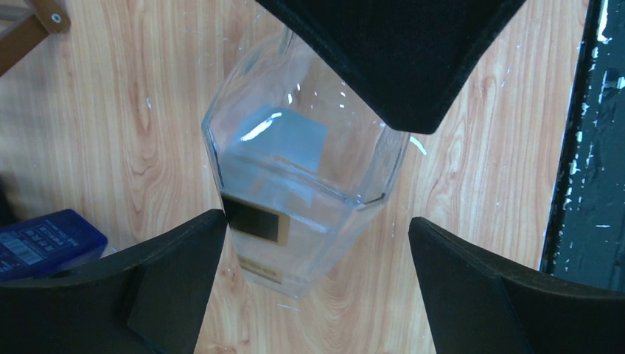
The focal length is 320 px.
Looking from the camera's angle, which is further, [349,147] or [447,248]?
[349,147]

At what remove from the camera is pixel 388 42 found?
62 millimetres

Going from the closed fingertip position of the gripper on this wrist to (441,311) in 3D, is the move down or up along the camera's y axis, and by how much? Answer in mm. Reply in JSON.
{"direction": "down", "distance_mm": 27}

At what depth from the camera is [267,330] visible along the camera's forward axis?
0.321m

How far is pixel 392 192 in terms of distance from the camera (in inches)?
10.58

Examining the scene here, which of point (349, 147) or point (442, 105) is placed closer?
point (442, 105)

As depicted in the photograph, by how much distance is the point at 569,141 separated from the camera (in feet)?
0.775

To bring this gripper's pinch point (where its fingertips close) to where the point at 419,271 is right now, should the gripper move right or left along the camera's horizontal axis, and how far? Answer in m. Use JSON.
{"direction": "right", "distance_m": 0.044}

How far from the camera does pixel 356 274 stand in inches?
11.43

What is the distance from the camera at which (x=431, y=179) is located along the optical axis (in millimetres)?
261

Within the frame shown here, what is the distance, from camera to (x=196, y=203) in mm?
310

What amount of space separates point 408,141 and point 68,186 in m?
0.353

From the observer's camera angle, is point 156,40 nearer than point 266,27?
No

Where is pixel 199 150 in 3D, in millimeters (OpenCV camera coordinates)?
(-112, -28, 298)

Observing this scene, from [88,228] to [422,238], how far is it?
0.353m

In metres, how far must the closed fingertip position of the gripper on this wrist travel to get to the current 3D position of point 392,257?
0.155

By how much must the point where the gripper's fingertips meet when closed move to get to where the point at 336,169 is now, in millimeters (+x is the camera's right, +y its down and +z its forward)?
(17, -27, 127)

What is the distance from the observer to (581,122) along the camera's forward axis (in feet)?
0.759

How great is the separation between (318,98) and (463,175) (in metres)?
0.134

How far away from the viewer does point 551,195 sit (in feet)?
0.801

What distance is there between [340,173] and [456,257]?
0.183 metres

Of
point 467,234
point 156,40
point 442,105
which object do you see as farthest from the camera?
point 156,40

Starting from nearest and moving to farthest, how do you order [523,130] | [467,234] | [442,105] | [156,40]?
[442,105] < [523,130] < [467,234] < [156,40]

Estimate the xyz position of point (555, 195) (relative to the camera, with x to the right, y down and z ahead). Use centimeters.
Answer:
(18.4, 1.2, 24.4)

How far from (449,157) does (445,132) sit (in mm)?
20

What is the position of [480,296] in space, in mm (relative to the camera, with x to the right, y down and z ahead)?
(43, 31, 84)

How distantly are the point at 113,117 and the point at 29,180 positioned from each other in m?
0.138
